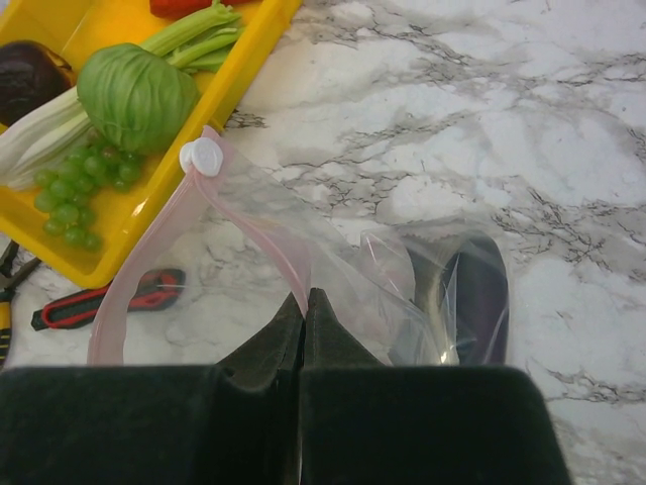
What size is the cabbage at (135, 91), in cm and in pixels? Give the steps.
Physical span: about 8.1 cm
Edges: (107, 138), (157, 57)
Apparent span = sqrt((157 - 107)^2 + (138 - 57)^2) = 95 px
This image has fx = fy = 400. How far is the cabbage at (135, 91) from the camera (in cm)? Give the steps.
Distance = focal length * physical span / apparent span = 400 * 8.1 / 95 = 34.1 cm
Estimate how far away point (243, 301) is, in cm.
37.7
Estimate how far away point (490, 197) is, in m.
0.361
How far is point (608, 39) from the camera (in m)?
0.367
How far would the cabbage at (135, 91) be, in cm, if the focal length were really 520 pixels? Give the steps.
Distance = focal length * physical span / apparent span = 520 * 8.1 / 95 = 44.3 cm
